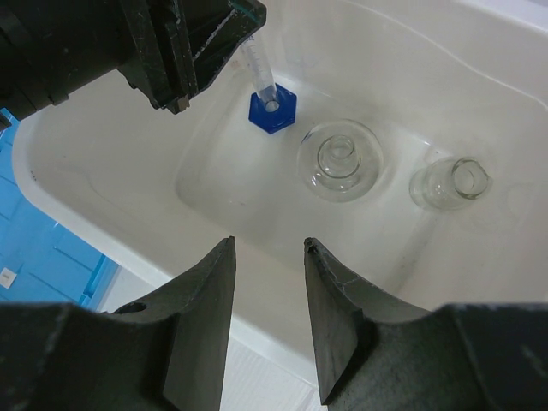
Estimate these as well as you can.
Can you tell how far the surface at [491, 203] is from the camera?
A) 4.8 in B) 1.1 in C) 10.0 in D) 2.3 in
C) 10.0 in
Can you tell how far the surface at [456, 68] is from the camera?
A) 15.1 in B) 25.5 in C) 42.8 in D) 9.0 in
D) 9.0 in
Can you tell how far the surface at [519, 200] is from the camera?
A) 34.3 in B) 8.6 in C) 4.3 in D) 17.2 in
B) 8.6 in
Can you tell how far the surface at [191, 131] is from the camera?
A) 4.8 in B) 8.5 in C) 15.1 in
C) 15.1 in
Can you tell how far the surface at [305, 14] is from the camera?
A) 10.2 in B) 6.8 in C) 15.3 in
A) 10.2 in
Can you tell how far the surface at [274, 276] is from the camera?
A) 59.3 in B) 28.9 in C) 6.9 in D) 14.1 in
D) 14.1 in
